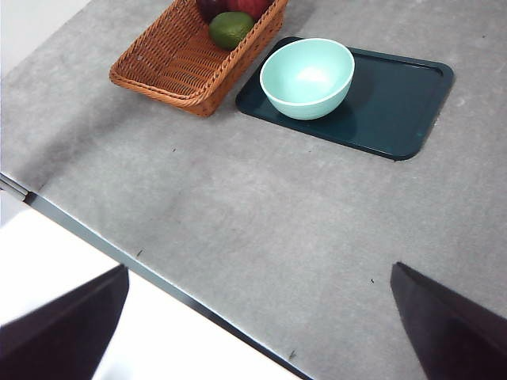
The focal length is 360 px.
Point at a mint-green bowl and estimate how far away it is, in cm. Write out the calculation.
Pixel: (306, 75)
Opposite edges: (276, 108), (340, 44)
Size in pixels = sqrt((340 - 276)^2 + (108 - 44)^2) = 91 px
Actual size: about 12.1 cm
Distance = focal length * actual size / size in pixels = 360 * 12.1 / 91 = 47.9 cm
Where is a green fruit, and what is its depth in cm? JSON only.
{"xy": [230, 27], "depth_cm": 54.3}
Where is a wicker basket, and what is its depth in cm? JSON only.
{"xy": [173, 63], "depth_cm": 60.5}
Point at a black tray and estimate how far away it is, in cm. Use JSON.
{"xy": [384, 118], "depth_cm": 45.6}
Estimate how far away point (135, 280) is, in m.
0.422
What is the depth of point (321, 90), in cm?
49.9
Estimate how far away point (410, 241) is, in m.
0.372
